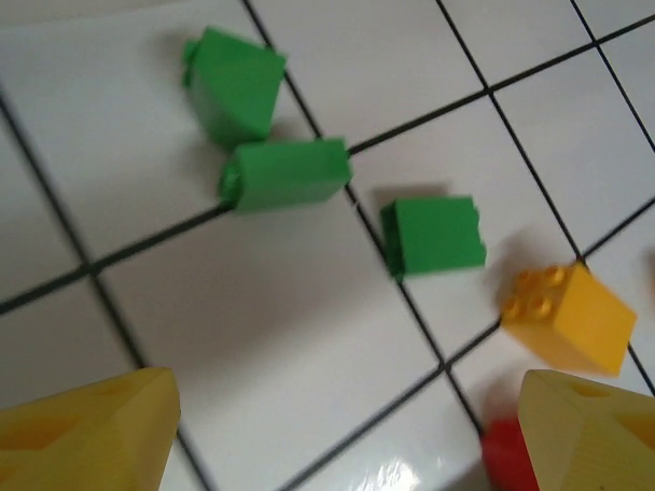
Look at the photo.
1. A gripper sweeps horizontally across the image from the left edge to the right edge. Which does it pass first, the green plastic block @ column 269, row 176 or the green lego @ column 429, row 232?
The green plastic block.
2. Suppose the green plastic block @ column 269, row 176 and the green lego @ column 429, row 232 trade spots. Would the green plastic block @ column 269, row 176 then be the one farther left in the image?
No.
